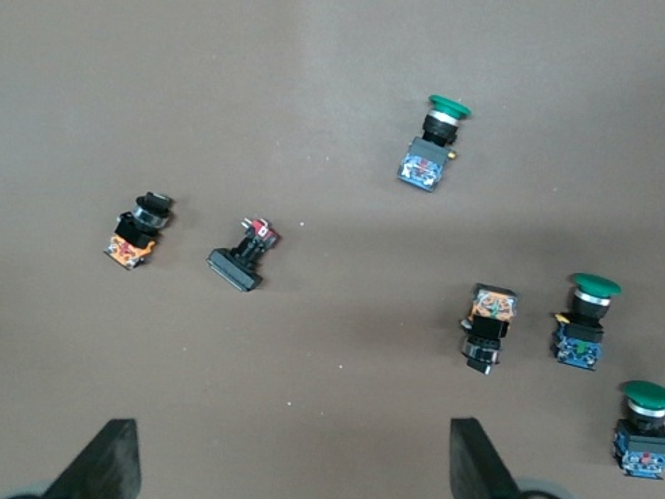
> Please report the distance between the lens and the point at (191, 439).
Roughly 56.8 centimetres
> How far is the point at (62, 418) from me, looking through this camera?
Roughly 59.0 centimetres
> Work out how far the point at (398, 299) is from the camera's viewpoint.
Roughly 50.8 centimetres
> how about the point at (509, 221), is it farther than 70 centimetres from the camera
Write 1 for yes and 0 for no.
0
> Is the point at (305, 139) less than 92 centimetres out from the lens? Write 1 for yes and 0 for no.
1
